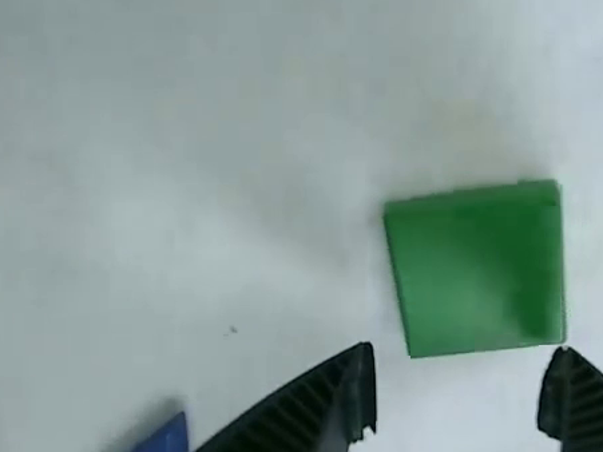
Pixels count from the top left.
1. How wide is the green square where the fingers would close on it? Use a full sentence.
Width-wise, the green square comes in at 3.8 cm.
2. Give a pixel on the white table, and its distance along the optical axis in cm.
(162, 110), 12.9 cm
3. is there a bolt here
no
